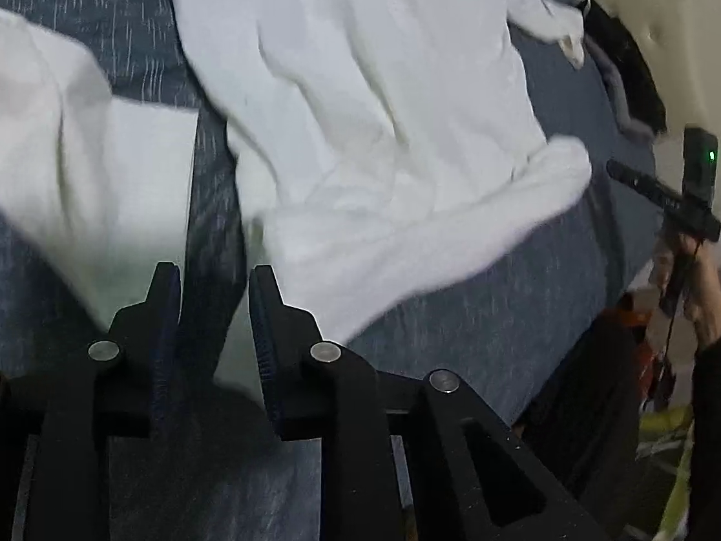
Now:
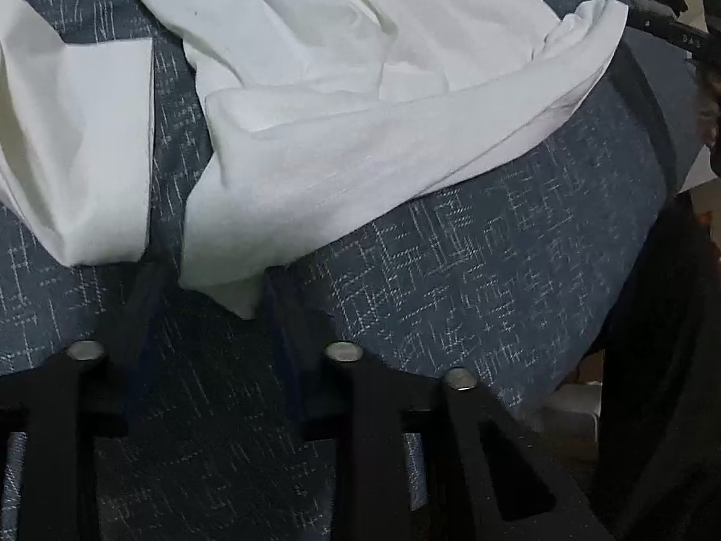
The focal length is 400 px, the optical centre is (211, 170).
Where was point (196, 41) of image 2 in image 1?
[241, 130]
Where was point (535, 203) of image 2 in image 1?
[485, 307]
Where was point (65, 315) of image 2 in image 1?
hidden
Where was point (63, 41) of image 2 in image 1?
[112, 93]
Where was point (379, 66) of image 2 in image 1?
[387, 179]
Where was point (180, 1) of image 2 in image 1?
[230, 81]
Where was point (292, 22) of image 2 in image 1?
[325, 126]
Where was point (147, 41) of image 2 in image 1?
[192, 114]
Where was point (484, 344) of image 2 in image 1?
hidden
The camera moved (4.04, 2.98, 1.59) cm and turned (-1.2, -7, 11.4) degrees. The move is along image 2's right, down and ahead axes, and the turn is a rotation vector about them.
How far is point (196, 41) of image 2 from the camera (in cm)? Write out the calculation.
In image 1: (241, 130)
Lens distortion: small
Without the rotation = (241, 130) rotated by (1.2, 7, -11.4) degrees = (281, 111)
Disparity in x = 281 − 196 = 85 px
Pixels from centre = 281 − 211 = 70 px
Depth = (focal length × move right − pixels from centre × move ahead) ÷ disparity = (400 × 4.04 − 70 × 1.59) ÷ 85 = (1616 − 111.3) ÷ 85 = 1504.7 ÷ 85 = 17.7 cm
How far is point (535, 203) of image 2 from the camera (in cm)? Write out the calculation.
In image 1: (485, 307)
Lens distortion: too large to triangulate
Estimated depth ≈ 18.6 cm
